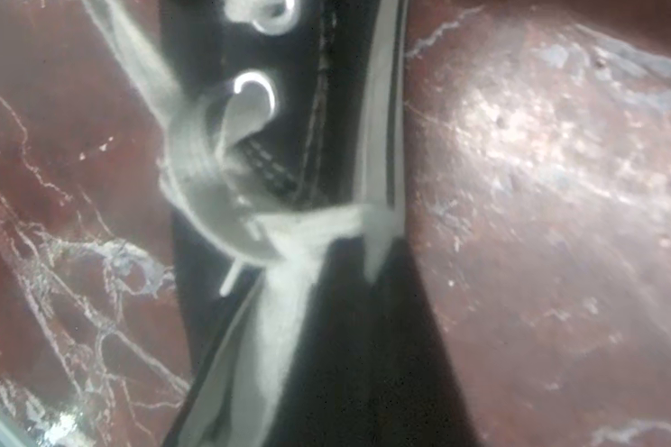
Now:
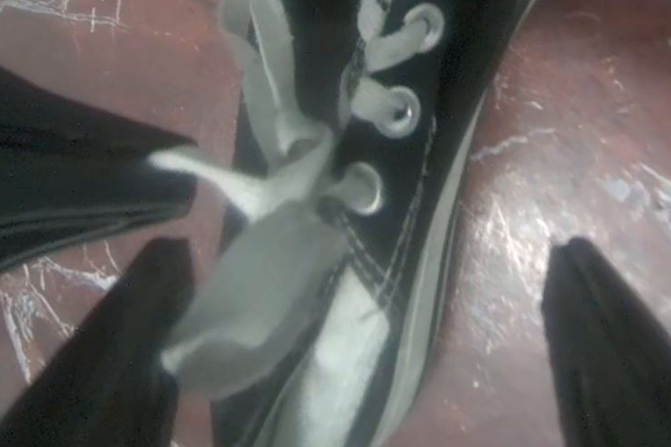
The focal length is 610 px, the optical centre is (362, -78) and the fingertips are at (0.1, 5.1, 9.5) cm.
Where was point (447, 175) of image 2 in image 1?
[366, 71]
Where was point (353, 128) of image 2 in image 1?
[232, 35]
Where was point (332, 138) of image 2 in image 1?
[218, 53]
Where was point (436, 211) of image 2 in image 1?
[363, 111]
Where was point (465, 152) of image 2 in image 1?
[391, 46]
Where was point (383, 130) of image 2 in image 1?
[263, 28]
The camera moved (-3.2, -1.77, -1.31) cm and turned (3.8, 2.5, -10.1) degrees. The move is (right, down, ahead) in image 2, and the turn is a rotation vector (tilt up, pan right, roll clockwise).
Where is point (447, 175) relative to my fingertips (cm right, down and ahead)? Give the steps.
Same point in image 1: (366, 71)
Lens distortion: small
Without the rotation = (366, 71) rotated by (-3.8, -2.5, 10.1) degrees = (309, 111)
Parallax in x = 309 - 447 = -138 px
Pixels from centre = 309 - 362 = -53 px
Depth = (focal length * move right - pixels from centre * move ahead) / parallax = (610 * (-3.2) - (-53) * (-1.31)) / (-138) = (-1952 - 69.43) / (-138) = -2021.43 / (-138) = 14.6 cm
Right of the camera ≈ 2.0 cm
Down from the camera ≈ 5.7 cm
Offset = (right, down, depth) - fingertips = (2.0, 5.7, 14.6) - (0.1, 5.1, 9.5) = (1.9, 0.6, 5.1) cm
Would the fingertips close on that exact spot? no
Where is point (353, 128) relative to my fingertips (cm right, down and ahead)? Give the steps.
Same point in image 1: (232, 35)
Lens distortion: small
Without the rotation = (232, 35) rotated by (-3.8, -2.5, 10.1) degrees = (180, 51)
Parallax in x = 180 - 353 = -173 px
Pixels from centre = 180 - 362 = -182 px
Depth = (focal length * move right - pixels from centre * move ahead) / parallax = (610 * (-3.2) - (-182) * (-1.31)) / (-173) = (-1952 - 238.42) / (-173) = -2190.42 / (-173) = 12.7 cm
Right of the camera ≈ -0.2 cm
Down from the camera ≈ 4.0 cm
Offset = (right, down, depth) - fingertips = (-0.2, 4.0, 12.7) - (0.1, 5.1, 9.5) = (-0.3, -1.1, 3.2) cm
Would the fingertips close on that exact spot? no
